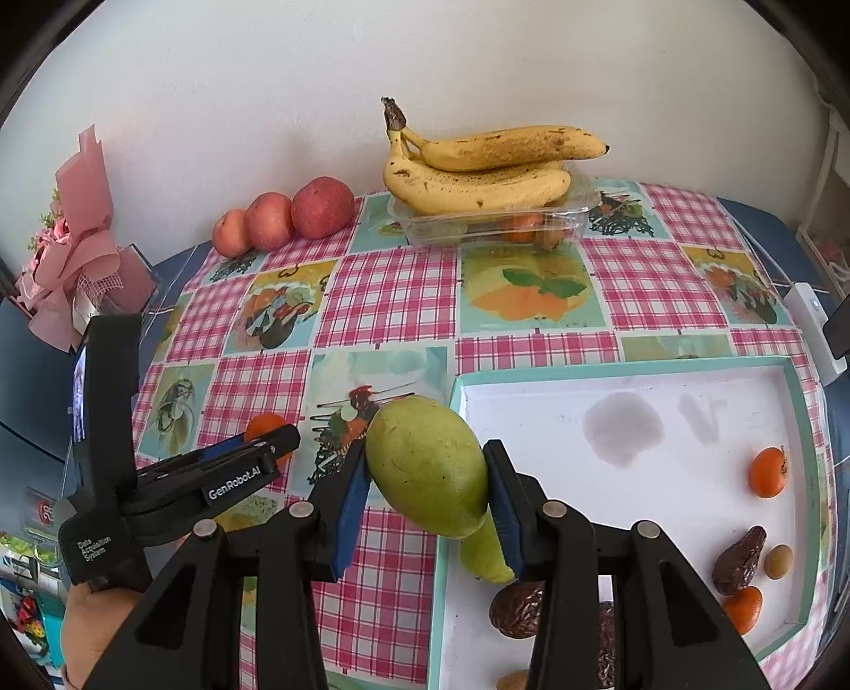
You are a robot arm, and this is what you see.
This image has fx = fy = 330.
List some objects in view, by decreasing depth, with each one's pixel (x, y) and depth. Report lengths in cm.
red peach: [230, 239]; 37.1 cm
red peach: [269, 224]; 34.5 cm
red peach: [325, 205]; 32.7 cm
yellow banana: [427, 190]; 24.3 cm
small orange tomato: [521, 228]; 24.3 cm
yellow banana: [526, 145]; 23.1 cm
clear plastic container: [567, 218]; 22.7 cm
green fruit: [481, 553]; 14.1 cm
dried brown date: [514, 611]; 12.5 cm
green fruit: [424, 459]; 9.6 cm

